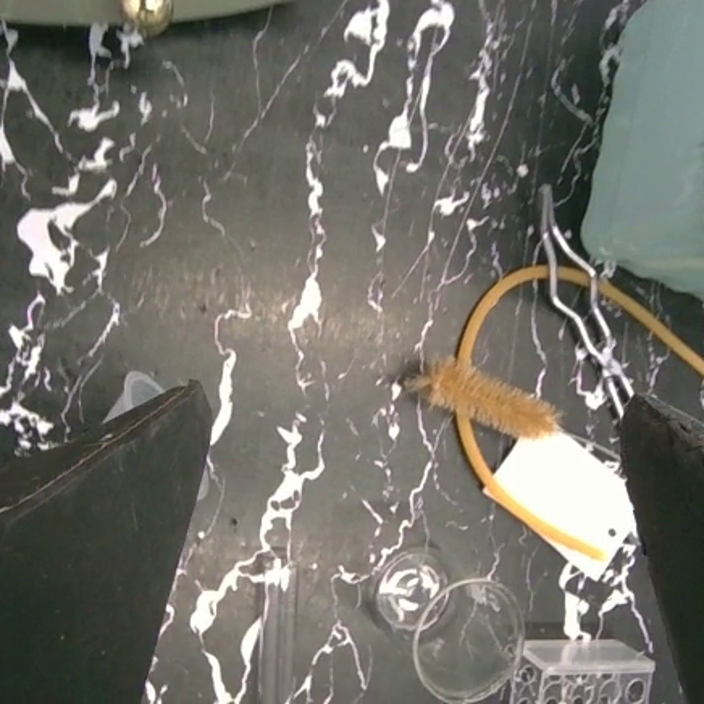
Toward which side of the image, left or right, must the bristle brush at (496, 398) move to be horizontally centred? left
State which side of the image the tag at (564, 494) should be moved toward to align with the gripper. left
